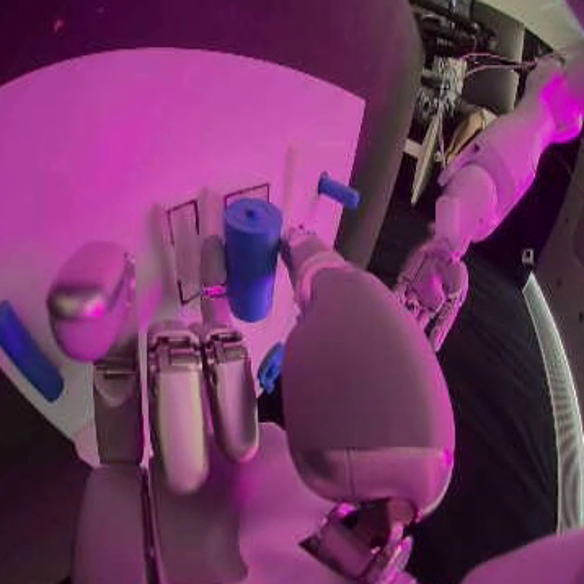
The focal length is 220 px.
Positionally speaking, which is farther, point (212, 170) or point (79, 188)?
point (212, 170)

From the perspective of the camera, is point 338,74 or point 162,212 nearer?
point 162,212

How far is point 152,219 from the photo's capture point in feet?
0.341

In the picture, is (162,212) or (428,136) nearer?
(162,212)

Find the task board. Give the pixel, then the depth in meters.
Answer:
[87, 168], 0.065 meters

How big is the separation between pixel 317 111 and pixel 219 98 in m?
0.112

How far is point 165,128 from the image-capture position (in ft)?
0.292

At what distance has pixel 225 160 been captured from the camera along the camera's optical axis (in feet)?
0.426

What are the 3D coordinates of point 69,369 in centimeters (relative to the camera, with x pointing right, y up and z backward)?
(-12.9, -3.7, -8.2)

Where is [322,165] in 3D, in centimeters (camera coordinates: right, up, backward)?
(3.5, 11.0, -22.6)

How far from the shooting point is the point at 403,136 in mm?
498

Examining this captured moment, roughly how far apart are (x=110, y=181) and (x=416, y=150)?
157.9 centimetres

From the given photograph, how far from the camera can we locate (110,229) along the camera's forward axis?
8.5 centimetres

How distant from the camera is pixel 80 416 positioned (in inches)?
3.70

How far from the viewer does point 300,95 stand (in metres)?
0.158

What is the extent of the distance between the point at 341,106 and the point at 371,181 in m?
0.217

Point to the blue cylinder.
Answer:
[253,255]

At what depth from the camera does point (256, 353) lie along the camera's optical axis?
11.41 inches
